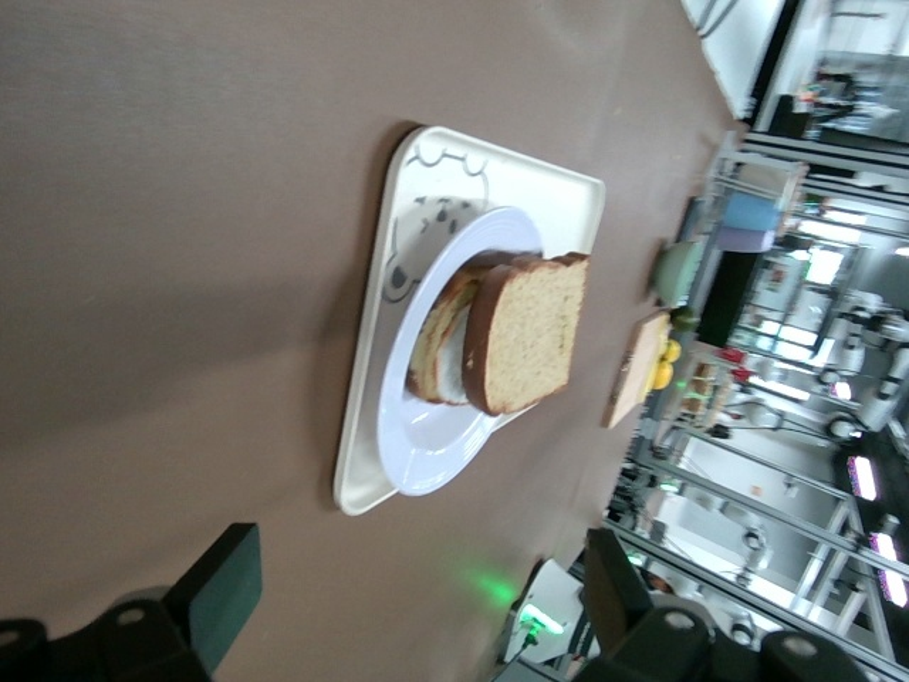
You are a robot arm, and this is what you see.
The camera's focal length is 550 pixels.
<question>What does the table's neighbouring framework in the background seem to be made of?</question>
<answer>It seems to be made of metal, probably aluminium.</answer>
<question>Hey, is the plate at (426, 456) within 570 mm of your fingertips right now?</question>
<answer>Yes.</answer>
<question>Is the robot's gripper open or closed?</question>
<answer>The gripper is open, with its two fingers spread wide apart.</answer>
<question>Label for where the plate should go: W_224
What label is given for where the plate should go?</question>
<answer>The plate should go to W_224.</answer>
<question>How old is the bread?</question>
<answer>Can't tell from the photo.</answer>
